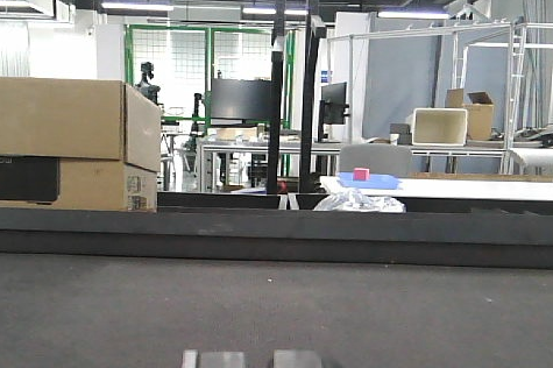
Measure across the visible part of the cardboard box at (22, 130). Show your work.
Physical size ≈ 20.7 cm
Edge pixels: (20, 205), (24, 78)
Size in the image = √((24 − 20)² + (205 − 78)²) = 127 px
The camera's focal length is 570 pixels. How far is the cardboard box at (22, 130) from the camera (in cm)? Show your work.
Depth = focal length × physical size ÷ size in the image = 570 × 20.7 ÷ 127 = 92.9 cm
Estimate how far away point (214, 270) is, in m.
0.884
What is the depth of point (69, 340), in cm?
61.6
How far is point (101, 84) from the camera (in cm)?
93.2
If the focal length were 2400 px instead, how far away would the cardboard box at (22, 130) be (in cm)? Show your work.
Depth = focal length × physical size ÷ size in the image = 2400 × 20.7 ÷ 127 = 391.2 cm
